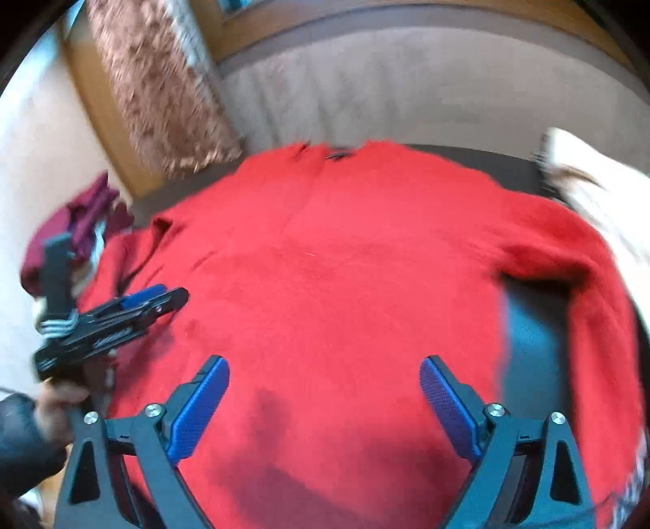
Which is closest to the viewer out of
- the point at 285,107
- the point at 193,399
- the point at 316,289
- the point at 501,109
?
the point at 193,399

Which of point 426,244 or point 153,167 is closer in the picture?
point 426,244

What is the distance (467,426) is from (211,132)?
73.2cm

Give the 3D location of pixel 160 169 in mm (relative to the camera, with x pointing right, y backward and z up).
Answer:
(-553, -654, 368)

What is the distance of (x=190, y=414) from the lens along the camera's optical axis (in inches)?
2.78

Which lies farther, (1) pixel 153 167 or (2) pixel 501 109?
(1) pixel 153 167

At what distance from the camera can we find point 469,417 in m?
0.062

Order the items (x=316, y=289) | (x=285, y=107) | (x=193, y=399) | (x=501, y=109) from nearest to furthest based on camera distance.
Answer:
(x=193, y=399) < (x=316, y=289) < (x=501, y=109) < (x=285, y=107)

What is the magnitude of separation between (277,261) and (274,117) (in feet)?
1.849

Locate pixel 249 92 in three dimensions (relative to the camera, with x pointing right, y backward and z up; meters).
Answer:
(-0.205, -0.524, 0.514)

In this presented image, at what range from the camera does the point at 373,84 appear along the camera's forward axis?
428 mm

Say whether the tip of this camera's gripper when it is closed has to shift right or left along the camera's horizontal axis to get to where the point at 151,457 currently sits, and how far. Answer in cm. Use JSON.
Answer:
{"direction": "left", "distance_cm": 4.9}

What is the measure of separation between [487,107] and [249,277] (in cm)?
57.1

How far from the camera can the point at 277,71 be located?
1.502 ft

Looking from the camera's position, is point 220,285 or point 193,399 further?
point 220,285

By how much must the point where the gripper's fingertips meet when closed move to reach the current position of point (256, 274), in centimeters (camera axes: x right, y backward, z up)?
(-6.2, -9.3, 4.0)

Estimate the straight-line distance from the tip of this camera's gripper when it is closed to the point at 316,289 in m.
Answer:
0.072

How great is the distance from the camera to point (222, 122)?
1.727 ft

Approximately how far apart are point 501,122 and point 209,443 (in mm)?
684

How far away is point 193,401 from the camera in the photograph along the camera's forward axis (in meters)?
0.074

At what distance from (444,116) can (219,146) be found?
57.1 centimetres

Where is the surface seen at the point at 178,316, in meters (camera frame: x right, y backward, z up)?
(-0.139, -0.210, -0.037)

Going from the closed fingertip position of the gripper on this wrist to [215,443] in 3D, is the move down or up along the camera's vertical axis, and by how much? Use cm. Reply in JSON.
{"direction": "down", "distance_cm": 7.0}

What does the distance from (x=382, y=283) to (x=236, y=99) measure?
0.700m

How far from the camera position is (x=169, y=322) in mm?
207

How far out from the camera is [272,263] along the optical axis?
8.94 inches

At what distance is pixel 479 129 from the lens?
0.398 m
